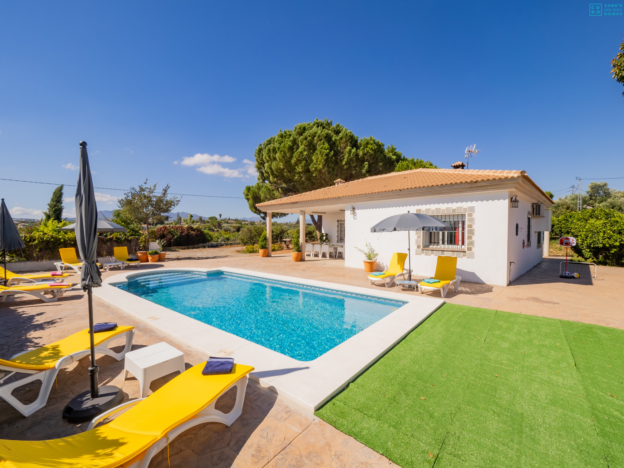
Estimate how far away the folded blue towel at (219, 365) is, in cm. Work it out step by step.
Opposite edges: (204, 366), (232, 366)
Actual span ≈ 32.8 cm
Apparent span = 232 − 204 = 28 px
Focal length ≈ 260 px
Distance from the camera = focal length × actual span ÷ apparent span = 260 × 32.8 ÷ 28 = 304.6 cm
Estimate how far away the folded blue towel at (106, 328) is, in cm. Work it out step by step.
Opposite edges: (93, 328), (117, 325)
Actual span ≈ 39.0 cm
Apparent span = √((117 − 93)² + (328 − 325)²) = 24 px
Distance from the camera = focal length × actual span ÷ apparent span = 260 × 39.0 ÷ 24 = 422.5 cm
